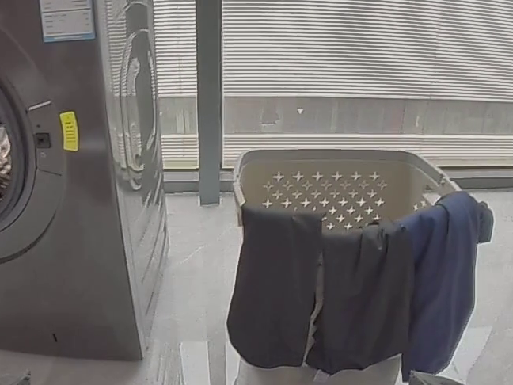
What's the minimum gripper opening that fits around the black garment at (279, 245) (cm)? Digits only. 12
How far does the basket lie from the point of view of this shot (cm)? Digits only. 83
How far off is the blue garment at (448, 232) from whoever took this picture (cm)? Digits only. 55
